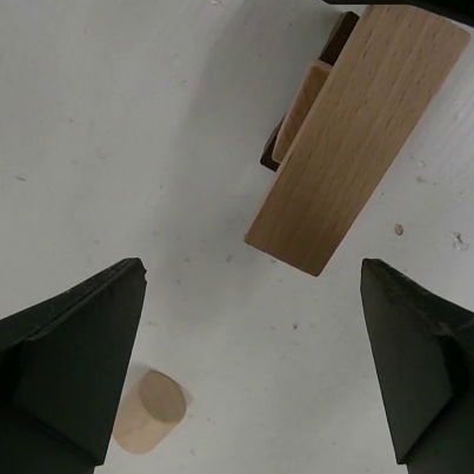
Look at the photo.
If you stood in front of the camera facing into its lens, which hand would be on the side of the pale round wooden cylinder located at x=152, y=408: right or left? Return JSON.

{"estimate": "right"}

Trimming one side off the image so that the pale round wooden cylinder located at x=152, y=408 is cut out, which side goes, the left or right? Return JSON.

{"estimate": "left"}

